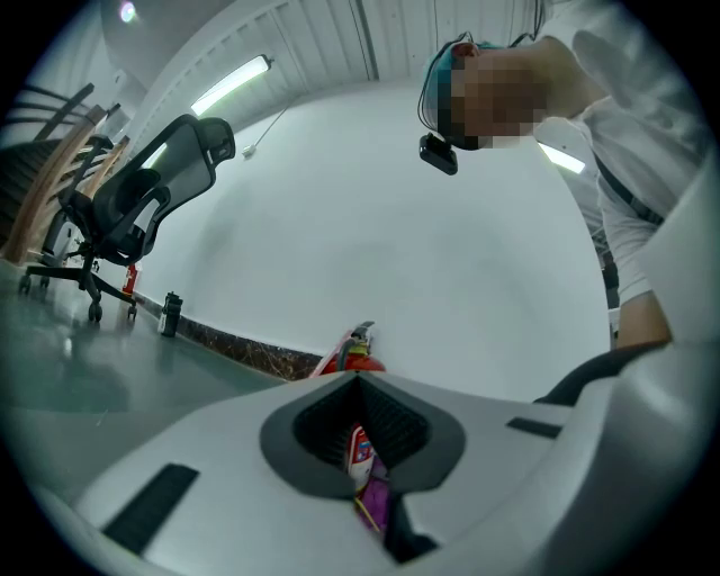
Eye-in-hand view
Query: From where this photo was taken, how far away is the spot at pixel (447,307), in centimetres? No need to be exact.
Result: 43
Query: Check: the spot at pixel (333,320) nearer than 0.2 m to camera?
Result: Nope
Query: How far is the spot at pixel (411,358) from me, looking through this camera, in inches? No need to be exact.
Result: 16
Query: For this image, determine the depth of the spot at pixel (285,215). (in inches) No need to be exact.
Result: 25
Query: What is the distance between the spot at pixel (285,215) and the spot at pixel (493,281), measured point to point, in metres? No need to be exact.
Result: 0.78
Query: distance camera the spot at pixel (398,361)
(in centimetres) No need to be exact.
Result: 41
